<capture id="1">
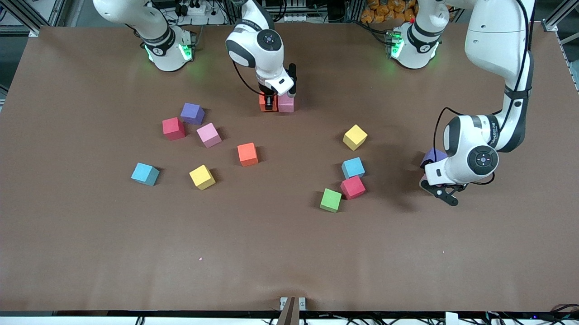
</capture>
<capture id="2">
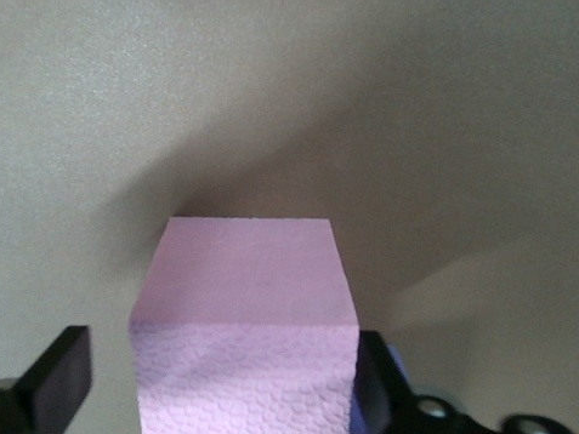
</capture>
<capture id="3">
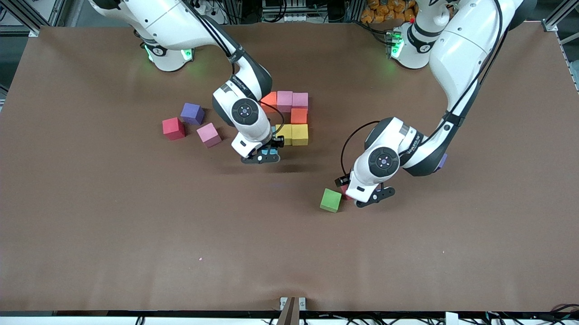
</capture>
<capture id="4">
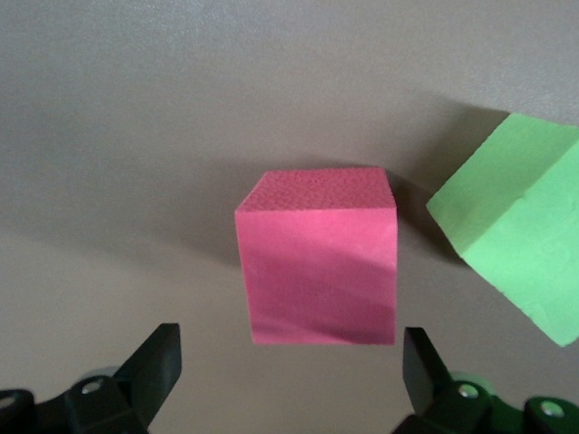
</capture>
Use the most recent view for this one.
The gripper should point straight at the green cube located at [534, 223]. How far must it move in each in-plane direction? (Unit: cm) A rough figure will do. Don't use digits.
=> Right nine centimetres, up six centimetres.
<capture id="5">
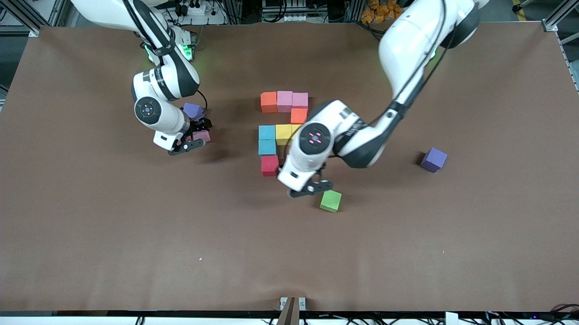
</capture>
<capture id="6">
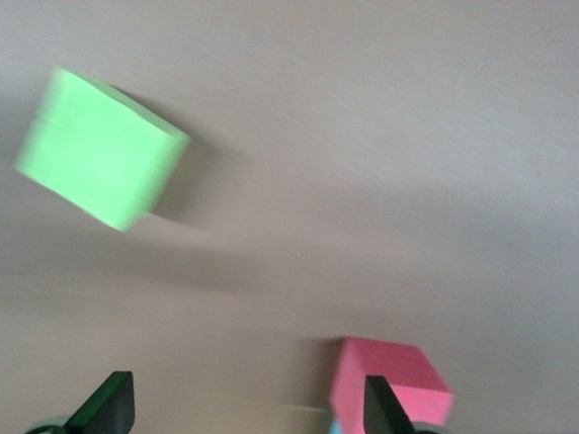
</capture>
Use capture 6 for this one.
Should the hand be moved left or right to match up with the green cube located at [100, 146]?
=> Left.
